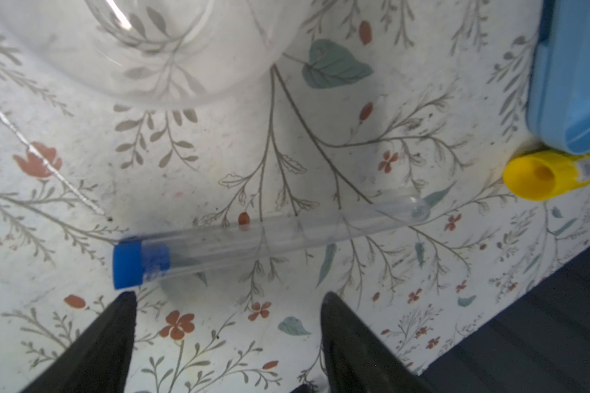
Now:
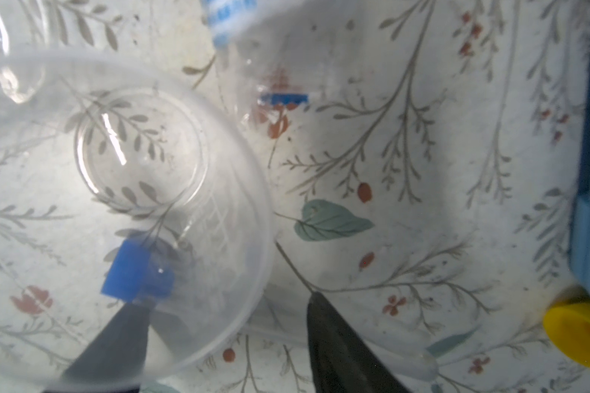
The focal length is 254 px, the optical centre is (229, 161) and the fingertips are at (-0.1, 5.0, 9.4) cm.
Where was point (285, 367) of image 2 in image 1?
[295, 232]
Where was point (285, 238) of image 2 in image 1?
[294, 84]
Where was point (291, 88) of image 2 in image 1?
out of view
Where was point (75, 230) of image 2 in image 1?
[80, 69]
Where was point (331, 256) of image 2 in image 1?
[335, 106]
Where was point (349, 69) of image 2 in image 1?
out of view
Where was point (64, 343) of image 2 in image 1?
[78, 213]
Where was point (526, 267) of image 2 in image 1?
[494, 121]
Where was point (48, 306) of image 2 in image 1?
[57, 168]
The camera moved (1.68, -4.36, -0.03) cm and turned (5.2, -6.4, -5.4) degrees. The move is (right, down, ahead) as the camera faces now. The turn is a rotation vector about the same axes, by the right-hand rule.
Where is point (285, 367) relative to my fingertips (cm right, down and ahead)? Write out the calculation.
In image 1: (295, 232)
Lens distortion: small
Without the rotation = (295, 232) rotated by (-5.2, 6.4, 5.4) degrees = (320, 268)
Shift in y = 268 − 367 = -99 px
Pixels from centre = 268 − 161 = 107 px
Depth = (focal length × move down − pixels from centre × move ahead) ÷ shift = (254 × (-4.36) − 107 × (-0.03)) ÷ (-99) = (-1107.44 − (-3.21)) ÷ (-99) = -1104.23 ÷ (-99) = 11.2 cm
Right of the camera ≈ 2.5 cm
Down from the camera ≈ 8.5 cm
Offset = (right, down, depth) − fingertips = (2.5, 8.5, 11.2) − (-0.1, 5.0, 9.4) = (2.6, 3.5, 1.8) cm
Between the fingers? no
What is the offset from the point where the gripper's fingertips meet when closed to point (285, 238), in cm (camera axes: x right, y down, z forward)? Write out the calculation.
In image 1: (294, 84)
Lens distortion: small
Without the rotation = (294, 84) rotated by (-5.2, 6.4, 5.4) degrees = (329, 114)
Shift in y = 114 − 238 = -124 px
Pixels from centre = 114 − 161 = -47 px
Depth = (focal length × move down − pixels from centre × move ahead) ÷ shift = (254 × (-4.36) − (-47) × (-0.03)) ÷ (-124) = (-1107.44 − 1.41) ÷ (-124) = -1108.85 ÷ (-124) = 8.9 cm
Right of the camera ≈ 2.0 cm
Down from the camera ≈ 2.5 cm
Offset = (right, down, depth) − fingertips = (2.0, 2.5, 8.9) − (-0.1, 5.0, 9.4) = (2.1, -2.5, -0.5) cm
Between the fingers? no
